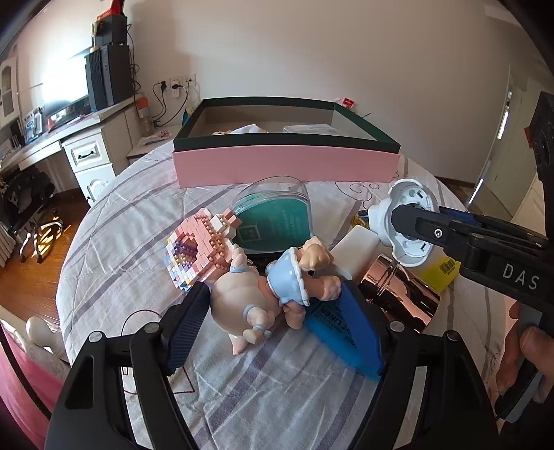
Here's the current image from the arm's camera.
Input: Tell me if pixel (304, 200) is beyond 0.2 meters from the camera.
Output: nope
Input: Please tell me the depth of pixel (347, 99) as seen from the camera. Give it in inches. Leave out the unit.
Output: 48.4
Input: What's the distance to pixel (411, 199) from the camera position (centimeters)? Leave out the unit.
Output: 11.8
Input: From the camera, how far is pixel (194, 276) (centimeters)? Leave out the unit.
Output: 12.1
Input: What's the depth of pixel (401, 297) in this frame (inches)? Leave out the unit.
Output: 4.0
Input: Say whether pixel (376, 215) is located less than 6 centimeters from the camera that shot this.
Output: nope
